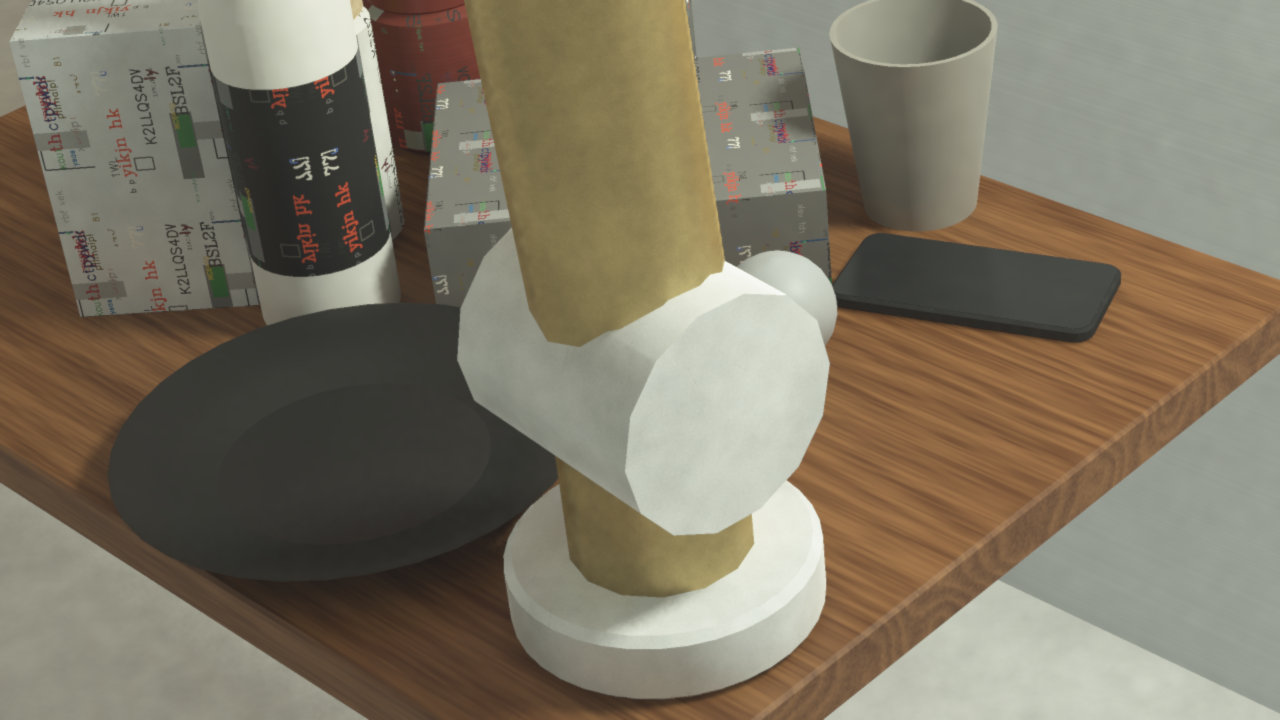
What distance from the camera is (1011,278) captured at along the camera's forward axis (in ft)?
4.305

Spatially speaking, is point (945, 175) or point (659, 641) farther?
point (945, 175)

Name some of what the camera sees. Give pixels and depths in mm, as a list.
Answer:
- box (134, 155): 1330 mm
- plate (323, 450): 1248 mm

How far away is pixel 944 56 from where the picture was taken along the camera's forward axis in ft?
4.558

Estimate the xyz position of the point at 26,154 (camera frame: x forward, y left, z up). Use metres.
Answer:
(1.560, 0.380, 0.127)

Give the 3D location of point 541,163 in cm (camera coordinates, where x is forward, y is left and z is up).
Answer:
(96.1, 3.8, 7.5)

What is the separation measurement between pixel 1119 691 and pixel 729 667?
0.972 meters

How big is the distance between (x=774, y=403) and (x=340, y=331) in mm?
356

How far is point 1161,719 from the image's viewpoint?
6.353 feet

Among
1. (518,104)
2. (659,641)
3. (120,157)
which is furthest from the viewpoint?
(120,157)

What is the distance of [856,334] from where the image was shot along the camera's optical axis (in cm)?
129.7

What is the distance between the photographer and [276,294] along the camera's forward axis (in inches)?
52.57

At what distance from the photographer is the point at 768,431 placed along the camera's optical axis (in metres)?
1.037

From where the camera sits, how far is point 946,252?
52.76 inches

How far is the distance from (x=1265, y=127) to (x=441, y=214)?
637mm

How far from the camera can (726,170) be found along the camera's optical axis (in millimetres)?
1333

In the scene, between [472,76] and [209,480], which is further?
[472,76]

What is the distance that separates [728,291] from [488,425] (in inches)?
11.14
